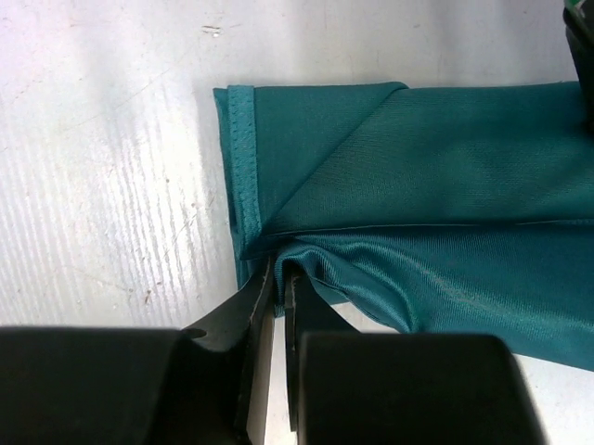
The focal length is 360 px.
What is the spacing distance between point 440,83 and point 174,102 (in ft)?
0.351

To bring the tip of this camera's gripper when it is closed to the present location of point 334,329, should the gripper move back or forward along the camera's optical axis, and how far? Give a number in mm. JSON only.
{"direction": "back", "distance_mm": 72}

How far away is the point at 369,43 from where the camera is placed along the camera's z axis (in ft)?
0.465

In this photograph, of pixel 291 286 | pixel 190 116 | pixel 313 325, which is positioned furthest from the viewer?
pixel 190 116

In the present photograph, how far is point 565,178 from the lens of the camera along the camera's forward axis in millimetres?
155

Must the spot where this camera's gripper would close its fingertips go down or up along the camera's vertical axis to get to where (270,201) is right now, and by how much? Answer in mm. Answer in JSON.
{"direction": "up", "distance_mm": 27}

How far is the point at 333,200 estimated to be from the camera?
150mm

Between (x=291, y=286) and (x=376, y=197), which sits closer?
(x=291, y=286)

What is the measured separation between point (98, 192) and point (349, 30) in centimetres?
11.7

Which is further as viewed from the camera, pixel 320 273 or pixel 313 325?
pixel 320 273

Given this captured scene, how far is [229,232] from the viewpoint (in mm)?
153

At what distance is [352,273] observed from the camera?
0.149m

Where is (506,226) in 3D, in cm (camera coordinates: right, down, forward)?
(9.2, -0.1, 15.9)

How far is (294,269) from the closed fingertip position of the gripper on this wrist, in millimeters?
21

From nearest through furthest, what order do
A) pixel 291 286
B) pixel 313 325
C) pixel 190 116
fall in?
pixel 313 325
pixel 291 286
pixel 190 116

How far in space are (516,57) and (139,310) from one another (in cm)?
19.1

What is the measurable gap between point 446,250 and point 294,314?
90mm

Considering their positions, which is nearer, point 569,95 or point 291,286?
point 291,286

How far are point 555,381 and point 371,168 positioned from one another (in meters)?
0.154

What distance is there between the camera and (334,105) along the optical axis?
140mm

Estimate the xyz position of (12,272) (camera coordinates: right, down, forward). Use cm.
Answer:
(-11.7, 1.8, 14.7)

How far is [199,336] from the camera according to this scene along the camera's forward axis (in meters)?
0.071

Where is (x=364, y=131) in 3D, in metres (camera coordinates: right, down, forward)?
(0.027, -0.039, 0.146)

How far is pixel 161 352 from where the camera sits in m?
0.032

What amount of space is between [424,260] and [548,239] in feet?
0.191

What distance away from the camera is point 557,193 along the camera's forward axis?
6.13 inches

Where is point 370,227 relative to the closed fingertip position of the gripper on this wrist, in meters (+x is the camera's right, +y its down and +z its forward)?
(0.037, -0.017, 0.005)
